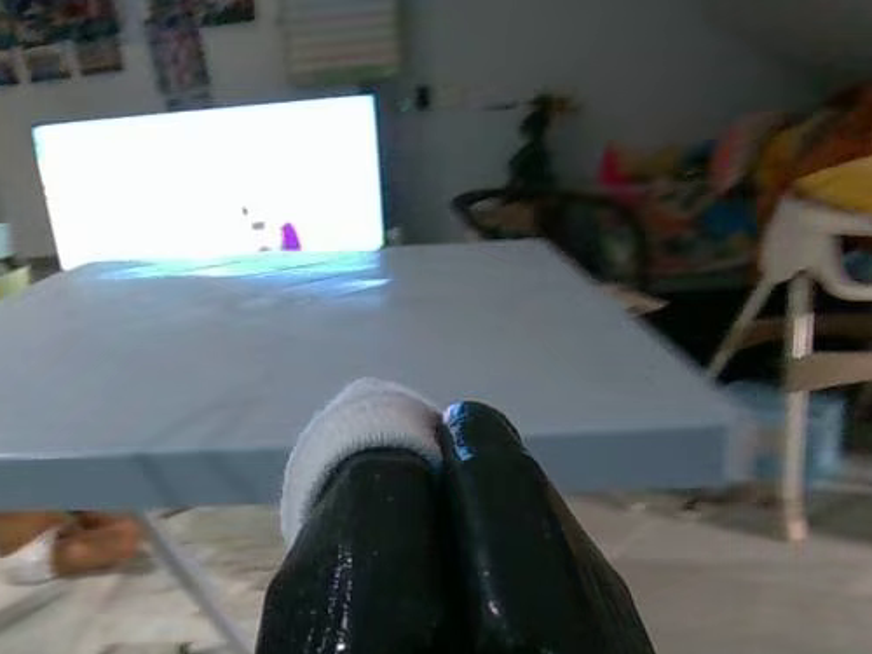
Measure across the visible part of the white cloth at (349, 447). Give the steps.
True span ~ 2.2 cm
Edges: (283, 488), (428, 400)
Apparent span = sqrt((428 - 283)**2 + (488 - 400)**2) = 170 px
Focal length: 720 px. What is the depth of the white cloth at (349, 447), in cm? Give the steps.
Distance = focal length * true span / apparent span = 720 * 2.2 / 170 = 9.3 cm
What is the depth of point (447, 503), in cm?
7.5
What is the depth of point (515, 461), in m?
0.077
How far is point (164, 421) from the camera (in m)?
0.494
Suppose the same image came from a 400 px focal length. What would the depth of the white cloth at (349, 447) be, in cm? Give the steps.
Distance = focal length * true span / apparent span = 400 * 2.2 / 170 = 5.2 cm
